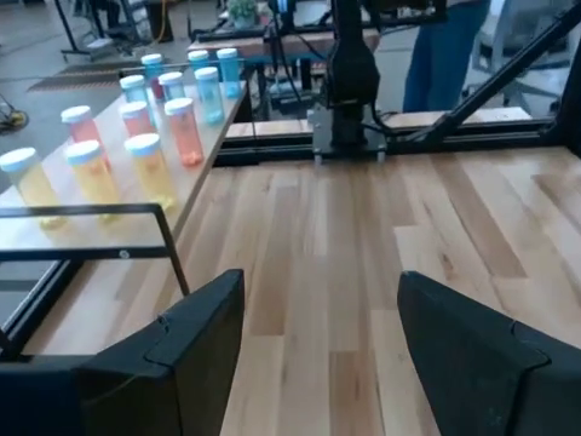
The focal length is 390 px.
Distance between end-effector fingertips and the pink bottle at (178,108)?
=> ~29.5 centimetres
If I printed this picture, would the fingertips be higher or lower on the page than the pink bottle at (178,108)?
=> lower
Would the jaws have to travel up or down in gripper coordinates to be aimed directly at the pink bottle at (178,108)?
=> up
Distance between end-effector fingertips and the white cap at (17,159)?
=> ~29.1 centimetres
